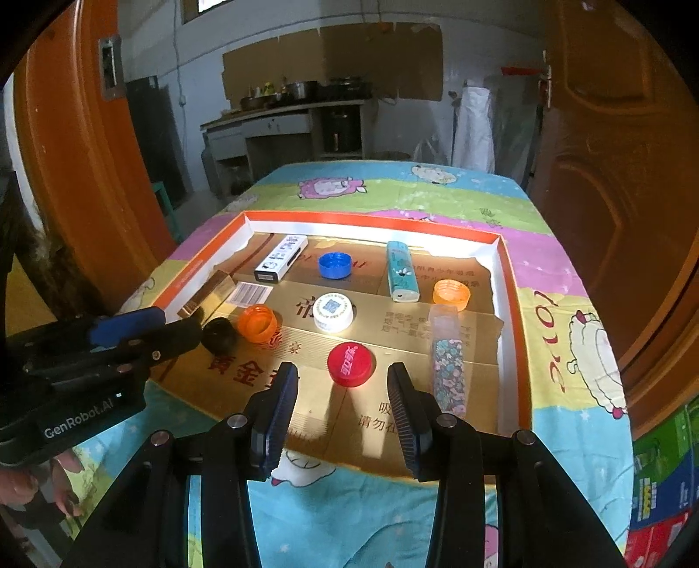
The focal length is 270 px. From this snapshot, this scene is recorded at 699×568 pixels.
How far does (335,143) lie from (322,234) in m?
1.576

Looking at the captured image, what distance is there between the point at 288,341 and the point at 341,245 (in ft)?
0.432

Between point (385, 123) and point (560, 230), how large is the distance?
157.0 cm

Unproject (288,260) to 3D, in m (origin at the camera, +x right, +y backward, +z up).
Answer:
(-0.054, -0.254, 0.037)

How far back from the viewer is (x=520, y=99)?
3.267 ft

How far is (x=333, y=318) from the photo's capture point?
0.639 feet

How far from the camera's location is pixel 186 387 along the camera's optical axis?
17.7 centimetres

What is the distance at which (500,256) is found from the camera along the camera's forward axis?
0.743ft

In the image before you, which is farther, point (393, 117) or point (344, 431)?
point (393, 117)

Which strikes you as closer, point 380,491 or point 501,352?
point 380,491

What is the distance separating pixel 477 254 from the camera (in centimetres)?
25.1

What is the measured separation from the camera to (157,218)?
0.301 meters

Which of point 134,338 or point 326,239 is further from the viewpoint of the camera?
point 326,239

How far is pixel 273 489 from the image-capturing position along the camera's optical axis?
0.414 feet

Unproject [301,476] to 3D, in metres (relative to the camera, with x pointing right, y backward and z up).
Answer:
(-0.025, -0.132, -0.103)

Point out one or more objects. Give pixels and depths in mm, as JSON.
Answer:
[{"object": "white cap", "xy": [333, 311], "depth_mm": 199}, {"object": "red cap", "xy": [351, 364], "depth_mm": 169}, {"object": "orange-rimmed tray", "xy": [509, 280], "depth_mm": 196}, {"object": "table", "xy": [568, 306], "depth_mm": 204}, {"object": "floral tube", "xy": [448, 372], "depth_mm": 150}]

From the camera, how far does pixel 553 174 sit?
2.158ft

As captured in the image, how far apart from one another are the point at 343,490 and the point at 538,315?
0.705ft
